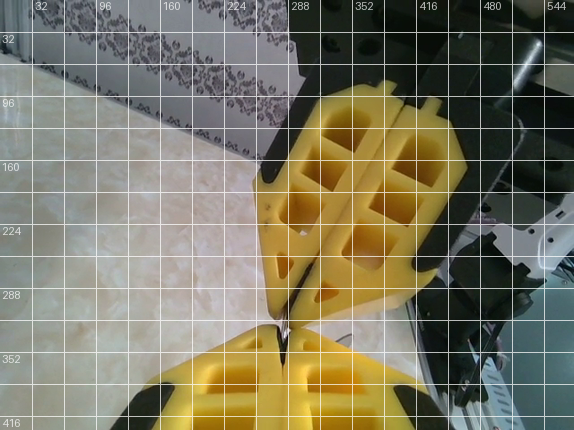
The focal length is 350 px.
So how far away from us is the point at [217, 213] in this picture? 474mm
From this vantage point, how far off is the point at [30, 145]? 423mm
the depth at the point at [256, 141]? 689mm
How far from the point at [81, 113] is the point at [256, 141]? 301mm
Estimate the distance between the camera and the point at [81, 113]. 514mm
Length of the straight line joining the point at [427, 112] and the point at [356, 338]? 368mm
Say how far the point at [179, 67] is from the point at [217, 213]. 311mm
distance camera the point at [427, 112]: 82mm
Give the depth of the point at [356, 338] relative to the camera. 408mm
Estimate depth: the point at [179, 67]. 618mm
